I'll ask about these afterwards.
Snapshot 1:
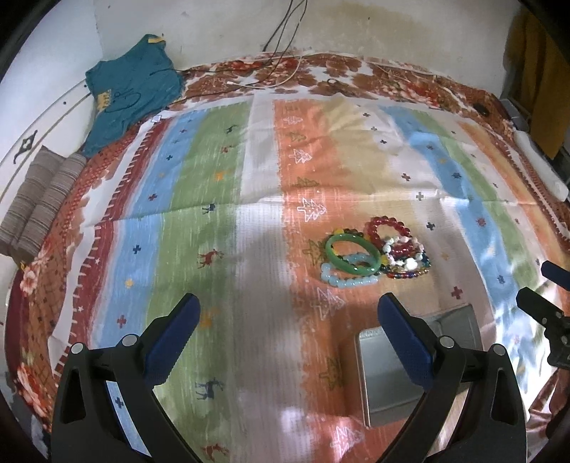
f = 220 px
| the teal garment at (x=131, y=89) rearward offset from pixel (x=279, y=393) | 12.8 inches |
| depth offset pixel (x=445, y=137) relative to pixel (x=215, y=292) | 8.7 inches |
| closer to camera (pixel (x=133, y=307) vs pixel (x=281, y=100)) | Pixel (x=133, y=307) |
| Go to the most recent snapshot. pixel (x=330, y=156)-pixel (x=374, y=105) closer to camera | Pixel (x=330, y=156) |
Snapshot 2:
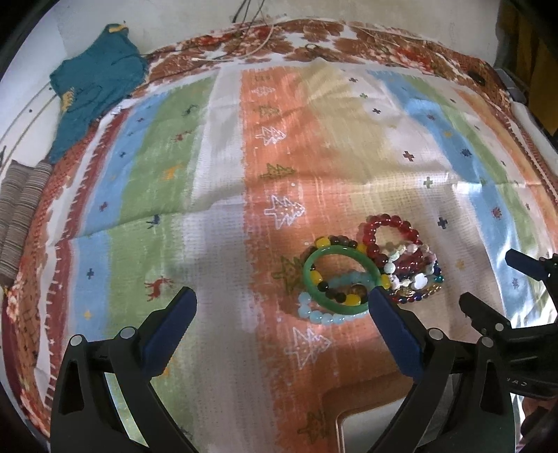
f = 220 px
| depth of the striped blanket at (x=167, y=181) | 9.8 inches |
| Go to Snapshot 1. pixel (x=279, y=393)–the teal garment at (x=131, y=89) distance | 36.9 inches |
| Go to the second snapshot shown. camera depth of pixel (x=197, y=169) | 10.1 inches |
